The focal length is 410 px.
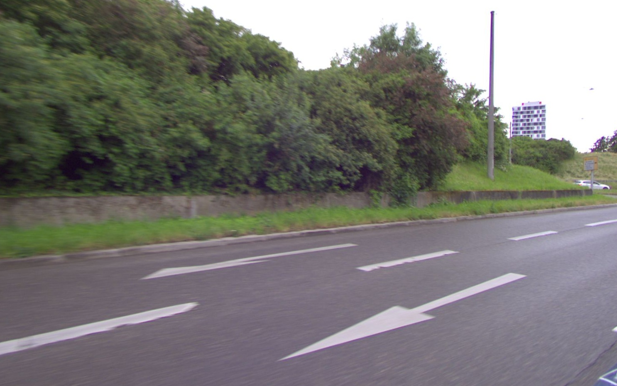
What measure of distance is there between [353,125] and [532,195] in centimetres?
1552

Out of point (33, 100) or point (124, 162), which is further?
point (124, 162)

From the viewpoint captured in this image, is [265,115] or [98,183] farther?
[265,115]

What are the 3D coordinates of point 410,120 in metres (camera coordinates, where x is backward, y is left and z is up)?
(-16.50, -4.02, 2.78)

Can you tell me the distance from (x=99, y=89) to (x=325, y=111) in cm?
780

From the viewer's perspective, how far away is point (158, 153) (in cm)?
991

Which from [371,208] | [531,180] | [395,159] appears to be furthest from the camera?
[531,180]

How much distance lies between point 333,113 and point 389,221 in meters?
3.99

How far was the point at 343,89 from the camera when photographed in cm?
1567

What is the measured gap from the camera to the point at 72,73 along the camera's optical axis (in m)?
8.71

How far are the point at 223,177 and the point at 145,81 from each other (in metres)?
3.42

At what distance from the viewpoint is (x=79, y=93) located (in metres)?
8.60

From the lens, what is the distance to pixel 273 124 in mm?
11828

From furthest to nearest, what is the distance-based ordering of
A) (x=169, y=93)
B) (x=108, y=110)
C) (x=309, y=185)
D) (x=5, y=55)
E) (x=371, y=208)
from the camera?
(x=371, y=208) > (x=309, y=185) > (x=169, y=93) > (x=108, y=110) > (x=5, y=55)

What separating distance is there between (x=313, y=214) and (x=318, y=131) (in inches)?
159

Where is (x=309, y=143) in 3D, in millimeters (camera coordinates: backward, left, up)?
(-12003, -18, 1386)

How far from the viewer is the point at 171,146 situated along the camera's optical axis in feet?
33.1

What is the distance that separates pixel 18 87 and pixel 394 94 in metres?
13.4

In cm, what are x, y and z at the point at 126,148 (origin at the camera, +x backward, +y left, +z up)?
(-914, 416, 97)

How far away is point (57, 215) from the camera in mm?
8462

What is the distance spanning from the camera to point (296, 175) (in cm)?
1328

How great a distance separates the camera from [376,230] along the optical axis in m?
11.9

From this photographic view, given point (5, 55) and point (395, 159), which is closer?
point (5, 55)
